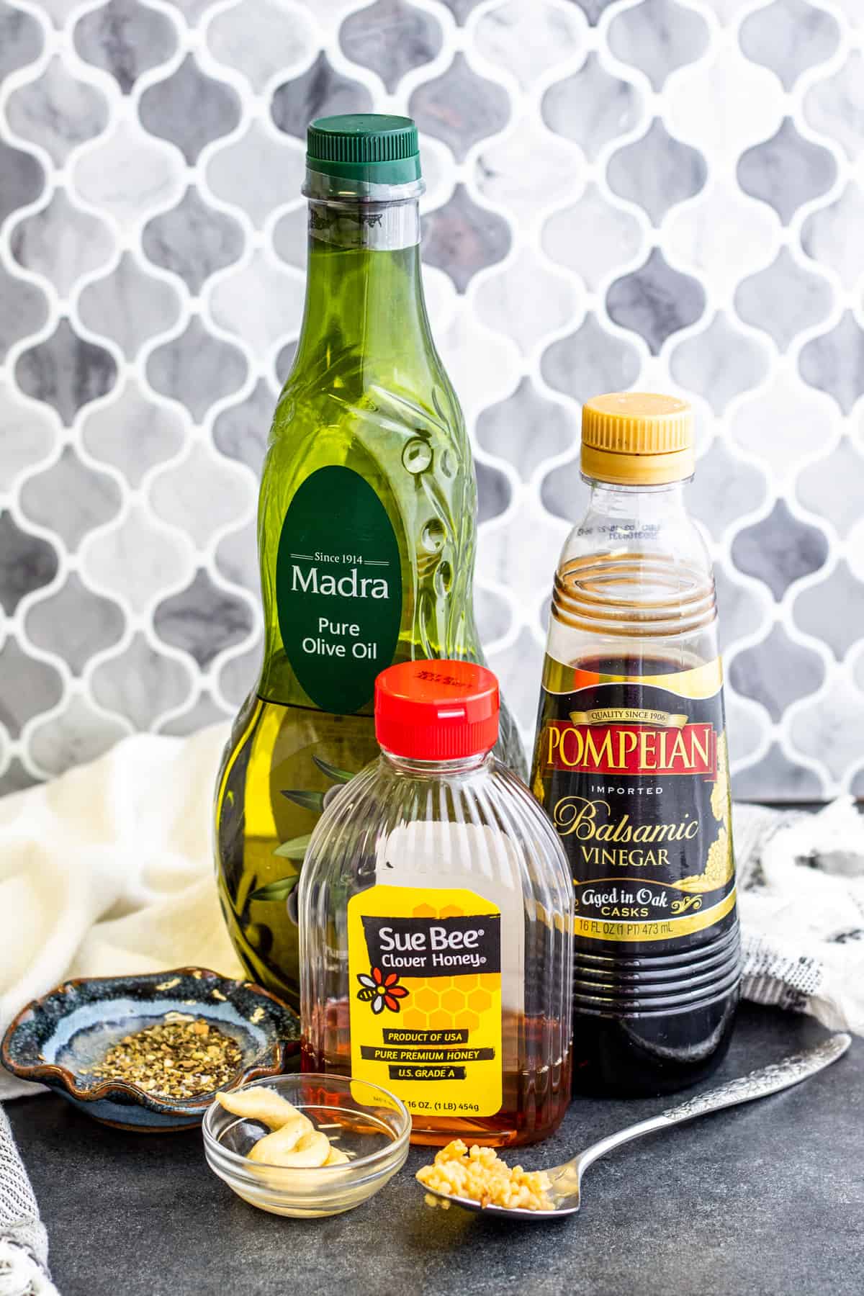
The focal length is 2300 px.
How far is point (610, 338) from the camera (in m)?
0.890
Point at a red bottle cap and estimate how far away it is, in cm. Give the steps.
Location: (437, 709)
Edge pixels: (376, 709), (499, 709)
Span in the image = 499 - 376 = 123 px
Real span ≈ 3.6 cm
Depth = focal length · real span / span in the image = 2300 · 3.6 / 123 = 67.3 cm
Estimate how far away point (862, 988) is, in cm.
77.8
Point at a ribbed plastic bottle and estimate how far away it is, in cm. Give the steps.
Location: (640, 761)
Edge pixels: (630, 393), (656, 1093)
Span in the image = √((656 - 630)² + (1093 - 393)²) = 700 px
Real span ≈ 21.5 cm
Depth = focal length · real span / span in the image = 2300 · 21.5 / 700 = 70.6 cm
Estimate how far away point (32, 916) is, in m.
0.840
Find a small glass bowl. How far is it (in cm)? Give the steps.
Location: (345, 1129)
Edge pixels: (207, 1163), (410, 1129)
Span in the image = √((410 - 207)² + (1163 - 1129)²) = 206 px
Real span ≈ 6.1 cm
Depth = focal length · real span / span in the image = 2300 · 6.1 / 206 = 68.1 cm
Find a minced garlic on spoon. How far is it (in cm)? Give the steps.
Location: (483, 1179)
Edge pixels: (423, 1166), (548, 1192)
Span in the image = √((548 - 423)² + (1192 - 1166)²) = 128 px
Real span ≈ 3.8 cm
Depth = focal length · real span / span in the image = 2300 · 3.8 / 128 = 68.3 cm
